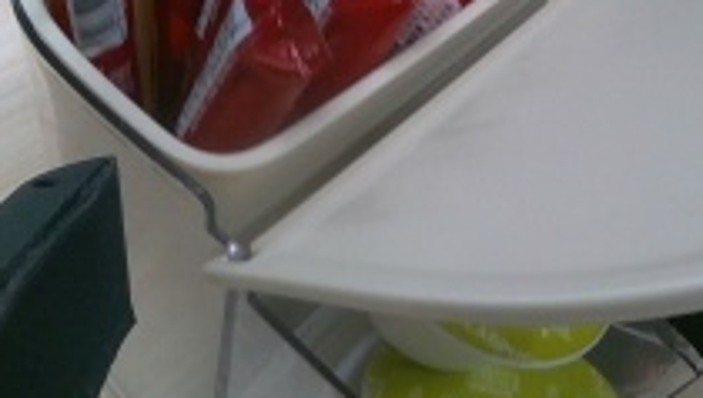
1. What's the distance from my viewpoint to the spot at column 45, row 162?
I'd estimate 26.9 centimeters.
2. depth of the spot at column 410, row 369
Somewhere near 15.3 centimeters.
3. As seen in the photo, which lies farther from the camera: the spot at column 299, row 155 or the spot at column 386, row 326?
That would be the spot at column 386, row 326.
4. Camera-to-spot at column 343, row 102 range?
Depth: 12.2 centimeters.
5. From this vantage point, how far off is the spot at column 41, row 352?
Estimated at 7.4 centimeters.
